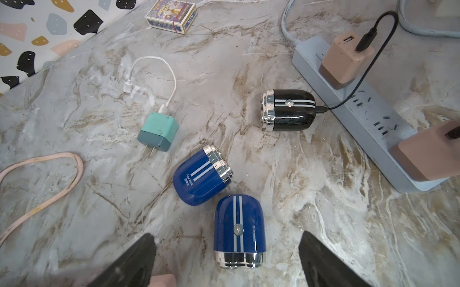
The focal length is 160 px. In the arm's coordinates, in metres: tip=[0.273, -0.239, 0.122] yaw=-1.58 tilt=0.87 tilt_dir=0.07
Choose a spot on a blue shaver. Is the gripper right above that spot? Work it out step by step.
Blue shaver: at (239, 218)
Spot straight below the gripper: (234, 232)
Gap right in the picture ≈ 0.006 m
Gap up in the picture ≈ 0.013 m
Picture right, in the arm's axes = (cos(yaw), sin(yaw)) = (cos(-1.58), sin(-1.58)) = (-0.009, -1.000)
Picture up, in the arm's axes = (-sin(yaw), cos(yaw)) = (1.000, -0.009)
Move = gap right * picture right + gap up * picture up = 0.006 * (-0.009, -1.000) + 0.013 * (1.000, -0.009) = (0.013, -0.006) m
Goal = tip + move = (0.273, -0.239) + (0.013, -0.006) = (0.286, -0.245) m
Distance to move = sqrt(0.013^2 + (-0.006)^2) = 0.014 m
Lined up (within 0.02 m)? 0.014 < 0.02, so yes
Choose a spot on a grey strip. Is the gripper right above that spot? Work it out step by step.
Grey strip: at (368, 119)
Spot straight below the gripper: (234, 232)
Gap right in the picture ≈ 0.168 m
Gap up in the picture ≈ 0.118 m
Picture right, in the arm's axes = (cos(yaw), sin(yaw)) = (cos(-1.58), sin(-1.58)) = (-0.009, -1.000)
Picture up, in the arm's axes = (-sin(yaw), cos(yaw)) = (1.000, -0.009)
Move = gap right * picture right + gap up * picture up = 0.168 * (-0.009, -1.000) + 0.118 * (1.000, -0.009) = (0.116, -0.169) m
Goal = tip + move = (0.273, -0.239) + (0.116, -0.169) = (0.389, -0.408) m
Distance to move = sqrt(0.116^2 + (-0.169)^2) = 0.205 m
Lined up (within 0.02 m)? 0.205 >= 0.02, so no
